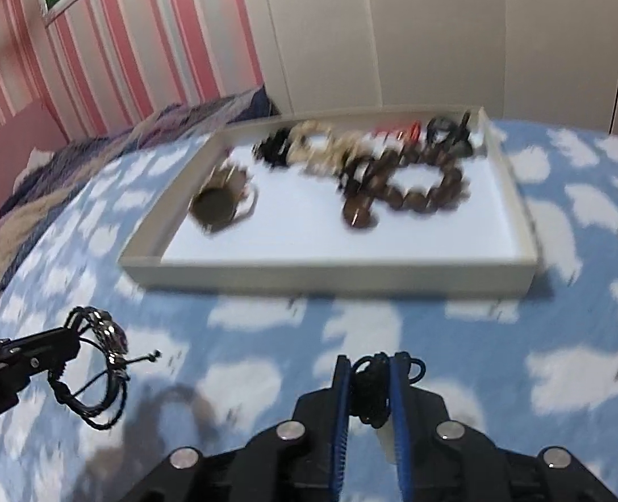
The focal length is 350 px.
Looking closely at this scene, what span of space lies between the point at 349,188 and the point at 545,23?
0.947m

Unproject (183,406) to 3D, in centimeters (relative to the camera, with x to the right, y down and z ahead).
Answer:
(-8.4, 9.7, 19.9)

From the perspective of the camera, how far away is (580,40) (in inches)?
25.71

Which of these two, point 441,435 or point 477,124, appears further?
point 477,124

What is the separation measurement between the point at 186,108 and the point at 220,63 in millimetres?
409

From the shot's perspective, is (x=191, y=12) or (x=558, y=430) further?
(x=191, y=12)

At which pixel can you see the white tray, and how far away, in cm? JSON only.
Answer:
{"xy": [322, 272], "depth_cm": 21.9}

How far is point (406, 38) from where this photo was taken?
87.0 centimetres

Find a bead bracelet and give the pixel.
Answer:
[413,184]

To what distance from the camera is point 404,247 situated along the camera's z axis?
25.2 centimetres

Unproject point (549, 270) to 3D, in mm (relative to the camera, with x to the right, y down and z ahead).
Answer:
(168, 12, 205)

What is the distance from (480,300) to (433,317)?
3.4 centimetres

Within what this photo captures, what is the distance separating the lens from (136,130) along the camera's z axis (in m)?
1.441

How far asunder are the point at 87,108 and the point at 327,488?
277.7 cm

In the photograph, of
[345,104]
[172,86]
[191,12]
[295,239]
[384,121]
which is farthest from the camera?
[172,86]

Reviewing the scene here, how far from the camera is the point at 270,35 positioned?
97.1 cm

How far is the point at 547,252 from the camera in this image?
0.704 feet

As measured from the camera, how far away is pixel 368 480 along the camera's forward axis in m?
0.145

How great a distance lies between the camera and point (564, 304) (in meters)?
0.182
